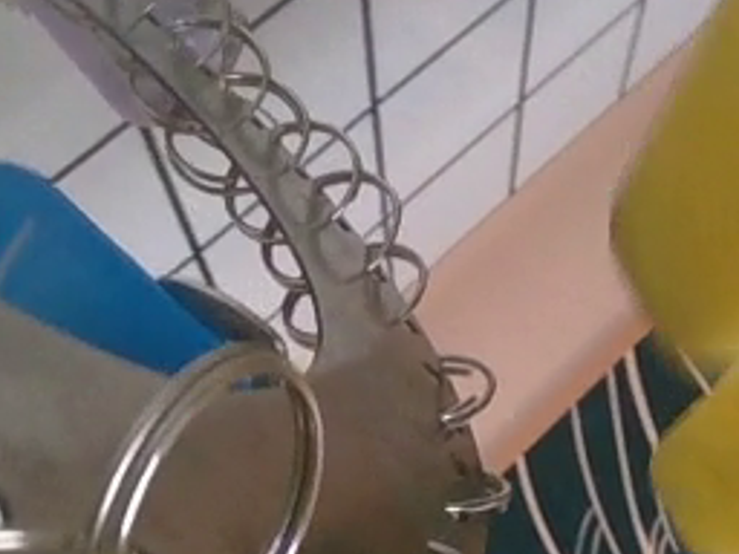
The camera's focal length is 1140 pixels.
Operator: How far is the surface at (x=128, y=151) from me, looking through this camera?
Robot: 0.388m
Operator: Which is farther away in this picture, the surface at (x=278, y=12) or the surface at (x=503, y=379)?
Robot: the surface at (x=503, y=379)
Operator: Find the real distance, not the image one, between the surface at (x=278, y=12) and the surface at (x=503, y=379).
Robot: 0.349m
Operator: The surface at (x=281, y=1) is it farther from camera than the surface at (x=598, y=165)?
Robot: nope
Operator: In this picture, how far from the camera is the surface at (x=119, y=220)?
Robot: 0.411m
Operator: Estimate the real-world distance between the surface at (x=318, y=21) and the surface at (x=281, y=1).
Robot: 0.028m
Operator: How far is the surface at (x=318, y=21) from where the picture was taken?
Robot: 0.420m
